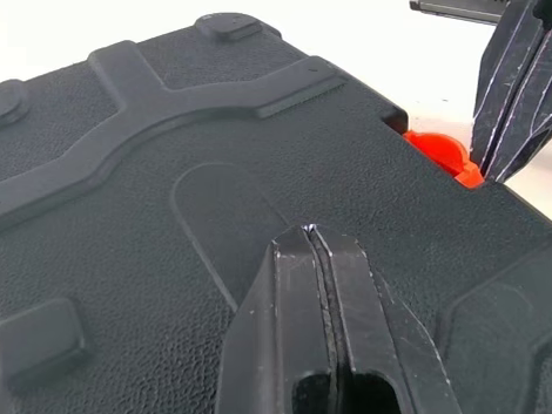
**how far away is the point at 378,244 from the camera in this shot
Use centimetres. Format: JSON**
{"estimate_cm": 11.9}

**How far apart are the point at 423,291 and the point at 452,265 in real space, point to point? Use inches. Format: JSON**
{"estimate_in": 0.4}

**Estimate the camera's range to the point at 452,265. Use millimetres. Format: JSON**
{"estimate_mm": 114}

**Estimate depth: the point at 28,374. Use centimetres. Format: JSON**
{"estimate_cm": 10.2}

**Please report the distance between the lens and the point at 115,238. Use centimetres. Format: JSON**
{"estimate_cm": 12.7}

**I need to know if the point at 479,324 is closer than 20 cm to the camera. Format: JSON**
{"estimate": true}

